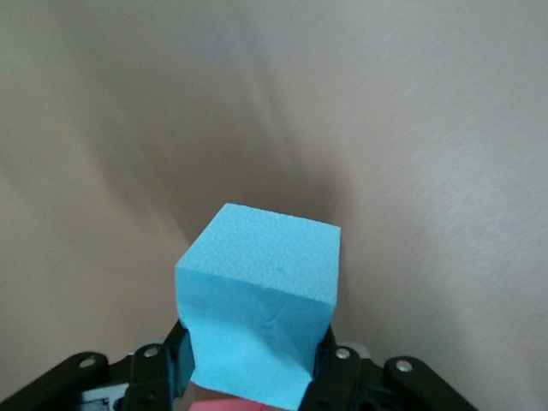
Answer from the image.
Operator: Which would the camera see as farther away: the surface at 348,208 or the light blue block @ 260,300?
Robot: the surface at 348,208
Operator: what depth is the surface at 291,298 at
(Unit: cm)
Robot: 11.2 centimeters
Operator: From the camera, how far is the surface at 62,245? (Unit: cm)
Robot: 23.1 centimeters
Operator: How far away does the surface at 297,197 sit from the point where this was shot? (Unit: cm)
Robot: 18.4 centimeters
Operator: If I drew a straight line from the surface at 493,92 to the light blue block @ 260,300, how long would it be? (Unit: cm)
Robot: 13.8 centimeters
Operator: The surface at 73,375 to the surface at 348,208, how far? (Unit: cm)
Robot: 13.8 centimeters
